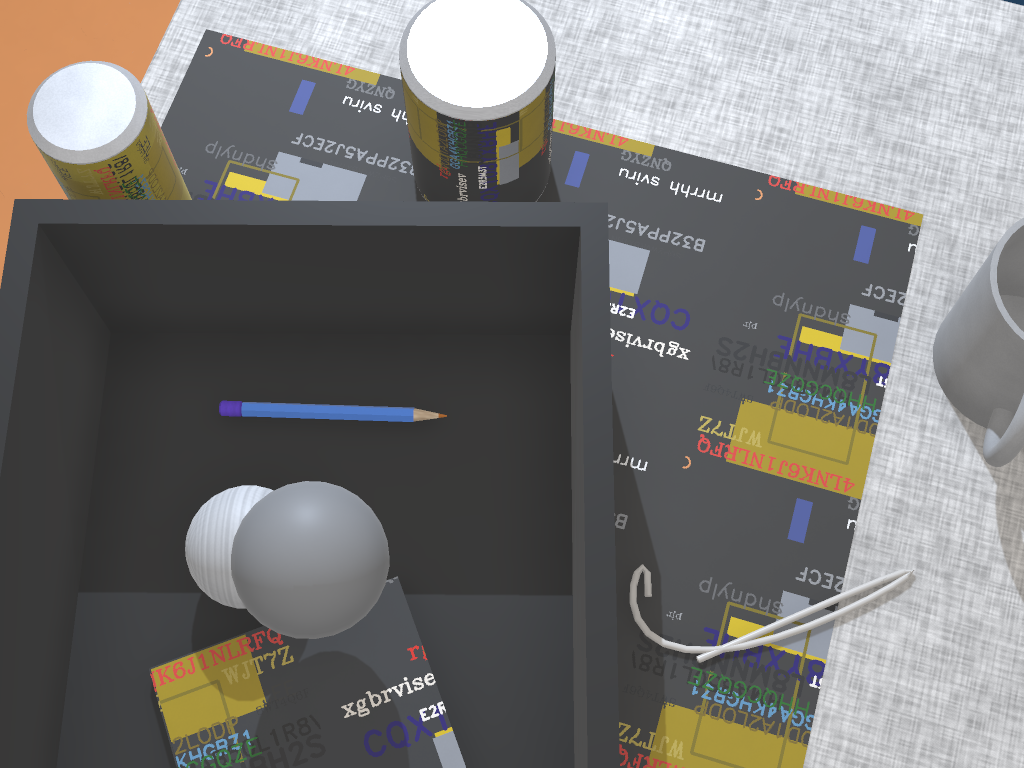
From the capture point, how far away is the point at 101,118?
606 millimetres

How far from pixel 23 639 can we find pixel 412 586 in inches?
6.95

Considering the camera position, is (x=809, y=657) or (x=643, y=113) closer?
(x=809, y=657)

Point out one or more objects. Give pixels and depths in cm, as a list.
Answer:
- ball [310,560]: 55.8 cm

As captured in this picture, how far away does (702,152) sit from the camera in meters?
0.755

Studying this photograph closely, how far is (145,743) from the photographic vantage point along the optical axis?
2.085 ft

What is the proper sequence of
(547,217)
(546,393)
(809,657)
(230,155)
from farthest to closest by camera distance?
(230,155) → (546,393) → (809,657) → (547,217)

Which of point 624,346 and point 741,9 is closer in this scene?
point 624,346

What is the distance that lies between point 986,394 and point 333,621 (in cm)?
33.1

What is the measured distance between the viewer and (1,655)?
56.3 cm

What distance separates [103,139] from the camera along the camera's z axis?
1.977 feet

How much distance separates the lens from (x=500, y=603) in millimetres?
660

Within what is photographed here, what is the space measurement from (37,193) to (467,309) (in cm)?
97.0

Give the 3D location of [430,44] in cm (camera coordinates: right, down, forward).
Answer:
(-3.8, -15.9, 64.9)

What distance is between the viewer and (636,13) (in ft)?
2.588

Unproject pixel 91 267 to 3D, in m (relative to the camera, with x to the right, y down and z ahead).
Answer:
(-0.195, -0.054, 0.643)

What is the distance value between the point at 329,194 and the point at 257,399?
0.123 m

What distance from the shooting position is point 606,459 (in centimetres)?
56.3
